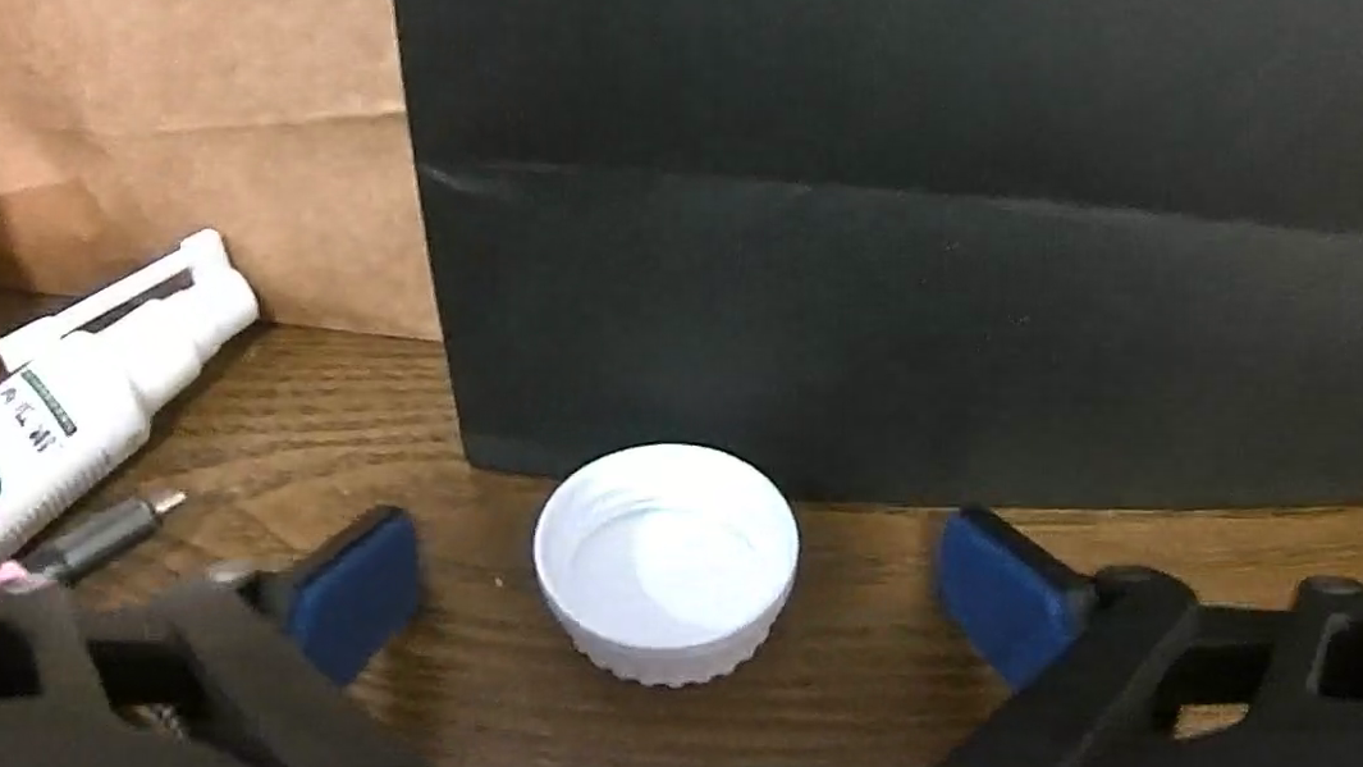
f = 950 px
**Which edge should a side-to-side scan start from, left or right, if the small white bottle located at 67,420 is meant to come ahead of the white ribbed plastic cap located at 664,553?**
left

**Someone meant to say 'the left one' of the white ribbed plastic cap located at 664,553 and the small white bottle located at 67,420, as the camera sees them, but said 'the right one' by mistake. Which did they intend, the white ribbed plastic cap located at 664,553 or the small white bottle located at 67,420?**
the small white bottle

